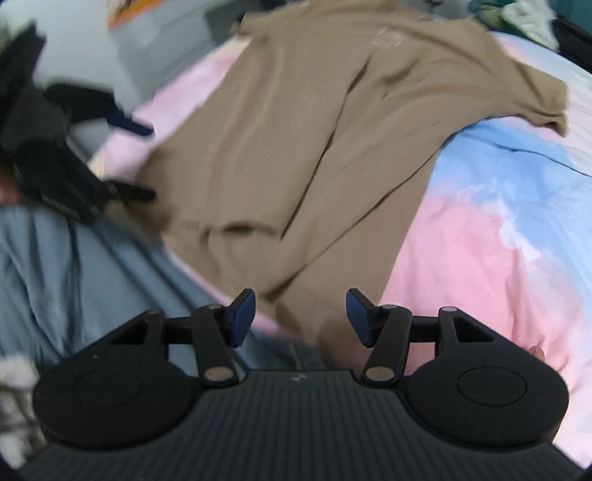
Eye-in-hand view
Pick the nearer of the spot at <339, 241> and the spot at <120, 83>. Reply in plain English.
Of the spot at <120, 83> and the spot at <339, 241>, the one nearer the lens is the spot at <339, 241>.

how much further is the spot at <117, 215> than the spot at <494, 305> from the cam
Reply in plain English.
The depth of the spot at <117, 215> exceeds that of the spot at <494, 305> by 11.3 cm.

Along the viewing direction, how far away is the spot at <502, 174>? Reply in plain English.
The spot at <502, 174> lies at roughly 22.9 cm from the camera.

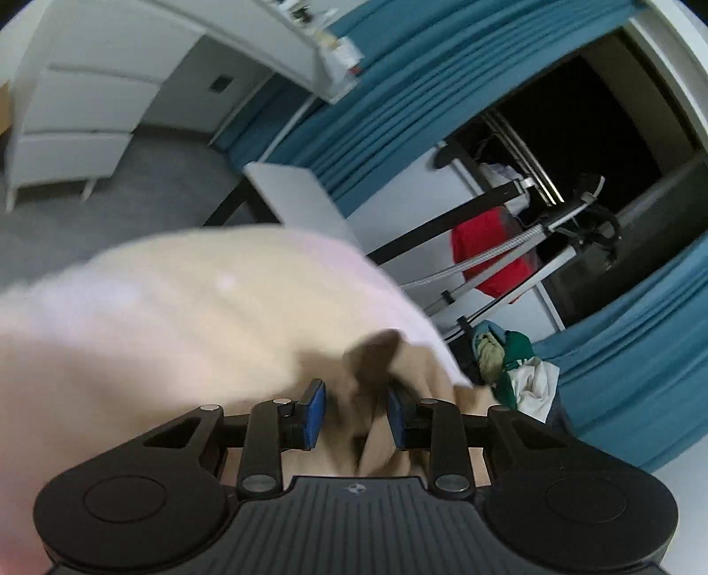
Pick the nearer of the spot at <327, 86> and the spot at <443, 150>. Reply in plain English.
Of the spot at <443, 150> and the spot at <327, 86>, the one nearer the lens is the spot at <327, 86>.

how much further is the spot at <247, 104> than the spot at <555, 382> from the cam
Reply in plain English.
The depth of the spot at <247, 104> exceeds that of the spot at <555, 382> by 36.3 cm.

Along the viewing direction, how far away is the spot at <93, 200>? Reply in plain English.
The spot at <93, 200> lies at roughly 78.3 cm from the camera.

